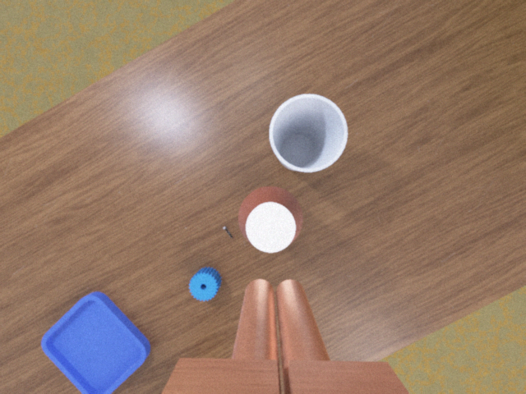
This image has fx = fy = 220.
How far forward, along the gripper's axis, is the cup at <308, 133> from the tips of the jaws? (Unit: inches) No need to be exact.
8in or so.
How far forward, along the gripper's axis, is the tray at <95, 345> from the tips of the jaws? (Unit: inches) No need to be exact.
8in or so.
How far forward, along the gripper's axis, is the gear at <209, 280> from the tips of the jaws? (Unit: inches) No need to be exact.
7in or so.
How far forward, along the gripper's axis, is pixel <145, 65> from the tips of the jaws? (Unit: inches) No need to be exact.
8in or so.
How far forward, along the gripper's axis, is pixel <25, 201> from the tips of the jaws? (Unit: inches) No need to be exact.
8in or so.
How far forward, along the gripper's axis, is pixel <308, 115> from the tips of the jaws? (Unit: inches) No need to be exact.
6in or so.
